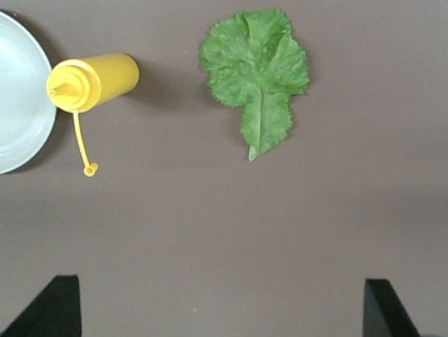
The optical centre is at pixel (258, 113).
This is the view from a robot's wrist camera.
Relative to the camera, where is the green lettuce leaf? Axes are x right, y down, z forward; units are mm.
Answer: (-6, -57, 540)
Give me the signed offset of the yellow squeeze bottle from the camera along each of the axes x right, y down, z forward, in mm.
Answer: (-152, -24, 416)
